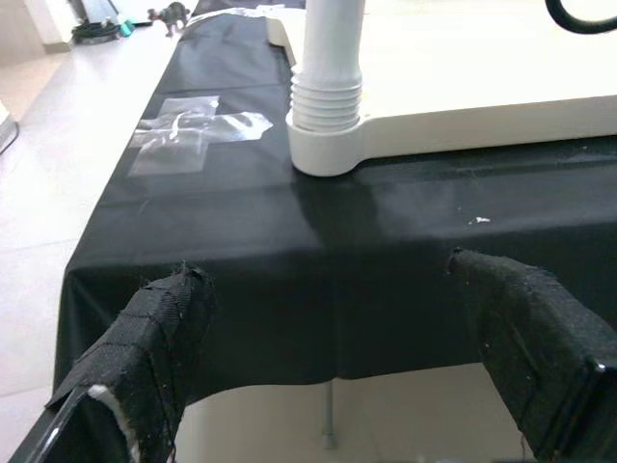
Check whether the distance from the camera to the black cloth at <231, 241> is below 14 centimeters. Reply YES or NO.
NO.

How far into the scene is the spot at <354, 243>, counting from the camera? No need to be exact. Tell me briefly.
Looks like 23 centimeters.

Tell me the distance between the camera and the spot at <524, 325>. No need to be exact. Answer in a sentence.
That's 7 centimeters.

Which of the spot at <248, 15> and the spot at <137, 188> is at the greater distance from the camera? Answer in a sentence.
My answer is the spot at <248, 15>.

